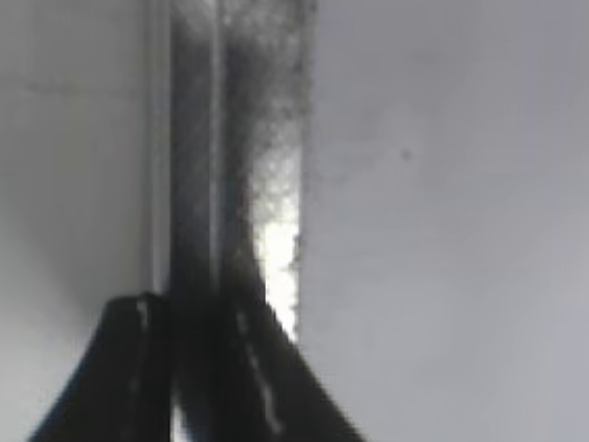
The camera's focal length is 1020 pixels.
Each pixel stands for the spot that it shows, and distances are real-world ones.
Measured point to point, pixel 393,121 and pixel 181,54 are 1.1 inches apart.
Weighing pixel 376,335 against pixel 181,54 for camera distance, the nearer is pixel 181,54.
As the crow flies, pixel 411,420 to pixel 119,241 is 1.8 inches.
From the viewpoint of this photo, pixel 411,420 is 5.5 inches away.
Measured point to point, pixel 289,345 and pixel 380,144 are 1.1 inches apart.
In camera coordinates, pixel 380,144 has a depth of 4.8 inches.
The camera is separated from pixel 393,121 by 4.8 inches.
Along the camera's viewing axis, pixel 289,345 is 4.3 inches out.
